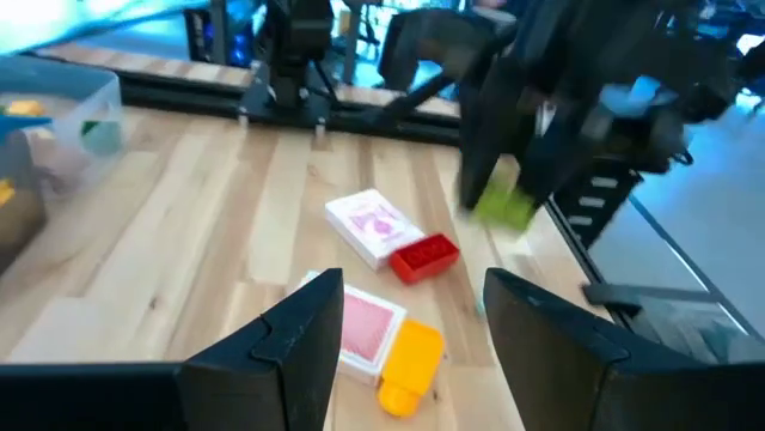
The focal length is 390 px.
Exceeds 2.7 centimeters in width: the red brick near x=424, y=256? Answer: yes
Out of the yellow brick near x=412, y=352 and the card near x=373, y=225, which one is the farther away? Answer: the card
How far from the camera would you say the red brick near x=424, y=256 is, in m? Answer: 0.372 meters
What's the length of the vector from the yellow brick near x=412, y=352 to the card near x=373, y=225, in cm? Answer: 15.8 centimeters
